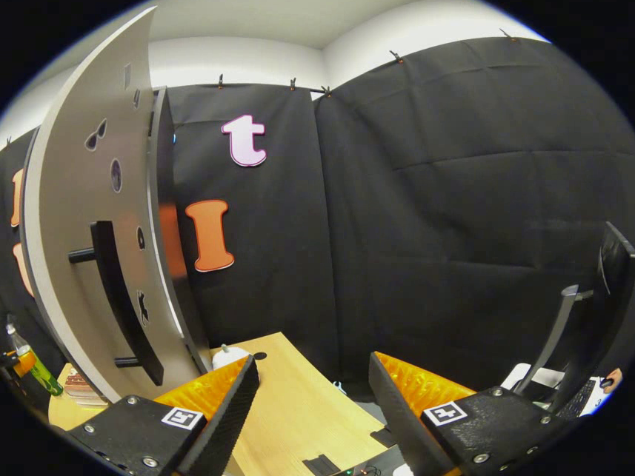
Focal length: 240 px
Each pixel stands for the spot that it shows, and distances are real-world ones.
1. How far is the spot at pixel column 420, row 334 away from the spot at pixel column 337, row 409?
approximately 47.7 centimeters
2. Out of the spot at pixel column 426, row 338 and the spot at pixel column 337, row 409, which is closer in?
the spot at pixel column 337, row 409
3. Work out which of the spot at pixel column 176, row 395 and the spot at pixel column 292, row 277 is closer to the camera.
the spot at pixel column 176, row 395
4. Compare the spot at pixel column 233, row 329 with the spot at pixel column 420, row 334: which one is closer to the camera?
the spot at pixel column 420, row 334
5. Any idea how far the spot at pixel column 292, row 277 is from the spot at pixel column 426, row 338?
approximately 72.6 centimeters
6. What's the depth to the spot at pixel column 221, row 167?
approximately 98.6 centimeters
